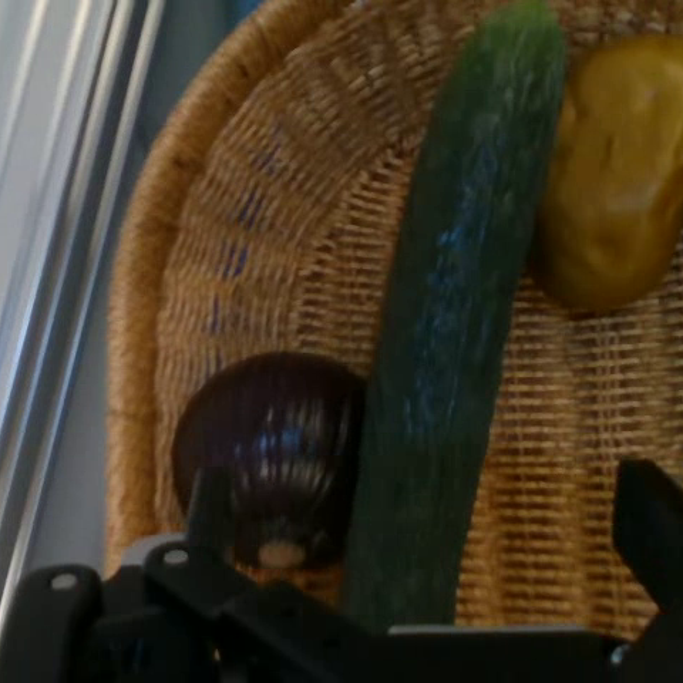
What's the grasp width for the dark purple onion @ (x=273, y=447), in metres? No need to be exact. About 0.06 metres.
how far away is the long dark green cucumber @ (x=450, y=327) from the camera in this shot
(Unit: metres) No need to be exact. I'd estimate 0.26 metres.
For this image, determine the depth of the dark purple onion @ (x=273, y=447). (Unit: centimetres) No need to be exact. The camera is 28 centimetres from the dark purple onion @ (x=273, y=447).
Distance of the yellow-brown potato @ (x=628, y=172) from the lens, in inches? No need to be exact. I'd say 11 inches.
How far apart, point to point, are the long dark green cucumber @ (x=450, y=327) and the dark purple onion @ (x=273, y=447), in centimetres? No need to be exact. approx 7 centimetres
